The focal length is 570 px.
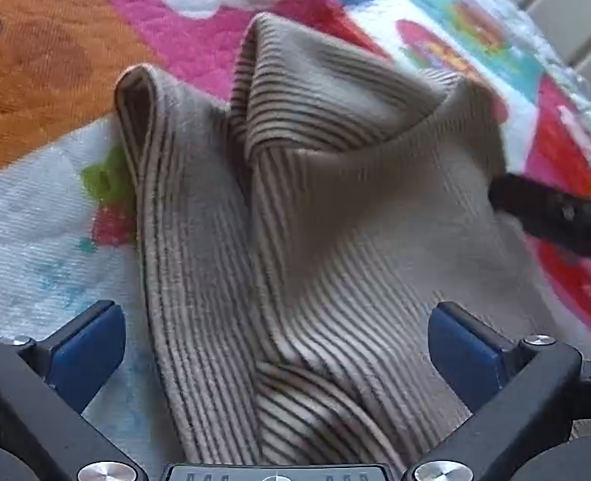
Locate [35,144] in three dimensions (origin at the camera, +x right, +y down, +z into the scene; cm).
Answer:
(-8.5, -3.0, 17.2)

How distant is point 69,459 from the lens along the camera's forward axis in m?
0.066

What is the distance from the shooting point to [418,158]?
205 millimetres

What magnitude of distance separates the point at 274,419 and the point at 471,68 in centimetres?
45.8

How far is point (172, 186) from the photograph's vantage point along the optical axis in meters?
0.165

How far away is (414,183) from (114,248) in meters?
0.105

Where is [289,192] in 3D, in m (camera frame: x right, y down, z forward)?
(-0.002, -0.014, 0.168)

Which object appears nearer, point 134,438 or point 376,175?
point 134,438

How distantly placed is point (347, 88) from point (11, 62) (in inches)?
4.80

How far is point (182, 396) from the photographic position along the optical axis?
0.458ft

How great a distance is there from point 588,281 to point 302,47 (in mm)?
273

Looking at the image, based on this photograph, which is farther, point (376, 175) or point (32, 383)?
point (376, 175)

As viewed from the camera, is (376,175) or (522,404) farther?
(376,175)

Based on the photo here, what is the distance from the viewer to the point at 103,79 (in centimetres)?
20.8

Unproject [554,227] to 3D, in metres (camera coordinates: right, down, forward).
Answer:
(0.108, -0.003, 0.220)

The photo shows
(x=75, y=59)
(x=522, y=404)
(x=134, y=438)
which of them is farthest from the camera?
(x=75, y=59)

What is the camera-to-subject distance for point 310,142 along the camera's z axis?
178 millimetres

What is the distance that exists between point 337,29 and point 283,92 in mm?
202

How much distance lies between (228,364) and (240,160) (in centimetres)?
6.9

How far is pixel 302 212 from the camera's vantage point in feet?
0.548

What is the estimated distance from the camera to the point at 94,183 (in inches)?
7.13

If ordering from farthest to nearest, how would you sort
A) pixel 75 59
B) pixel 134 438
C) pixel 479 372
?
1. pixel 75 59
2. pixel 134 438
3. pixel 479 372

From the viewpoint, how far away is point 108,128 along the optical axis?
19.7 cm
